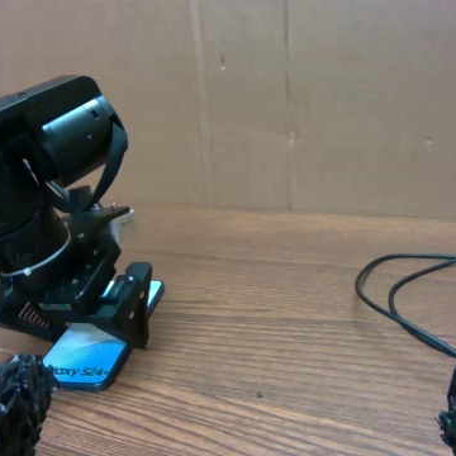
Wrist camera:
Left or right: which way must the jaws travel to line up with the phone at <88, 354>?
Answer:
Left
Work out how far the phone at <88, 354> is from the camera's viewpoint. Round it. Don't use digits.
Answer:
Thirty-seven centimetres
